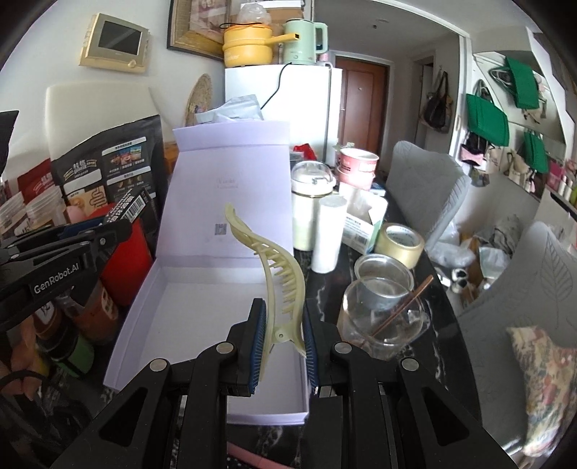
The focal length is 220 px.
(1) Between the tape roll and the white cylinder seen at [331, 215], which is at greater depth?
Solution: tape roll
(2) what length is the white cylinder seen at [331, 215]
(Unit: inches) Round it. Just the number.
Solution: 5
